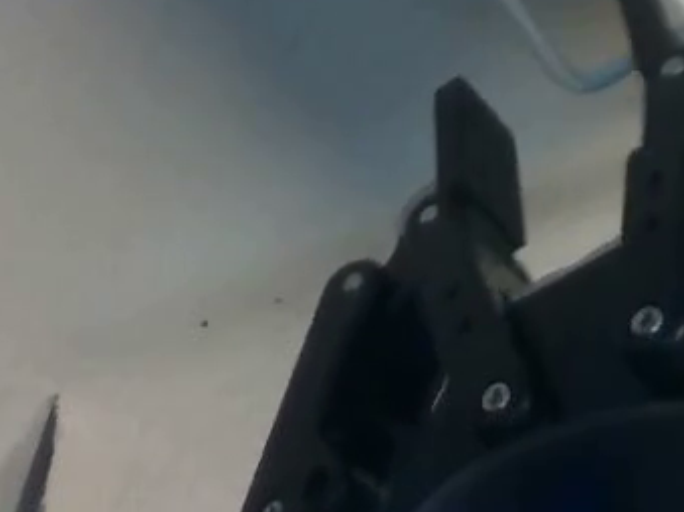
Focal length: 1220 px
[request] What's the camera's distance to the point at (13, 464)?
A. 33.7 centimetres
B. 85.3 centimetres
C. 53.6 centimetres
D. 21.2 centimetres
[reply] C
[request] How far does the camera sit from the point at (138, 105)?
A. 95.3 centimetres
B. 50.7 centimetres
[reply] B
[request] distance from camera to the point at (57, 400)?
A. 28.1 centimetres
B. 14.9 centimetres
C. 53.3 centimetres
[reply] C
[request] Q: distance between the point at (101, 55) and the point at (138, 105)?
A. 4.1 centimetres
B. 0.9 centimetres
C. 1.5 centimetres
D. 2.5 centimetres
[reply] D
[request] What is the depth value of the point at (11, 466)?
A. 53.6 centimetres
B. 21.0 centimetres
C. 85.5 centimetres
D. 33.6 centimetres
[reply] A
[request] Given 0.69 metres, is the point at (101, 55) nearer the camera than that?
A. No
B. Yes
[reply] B
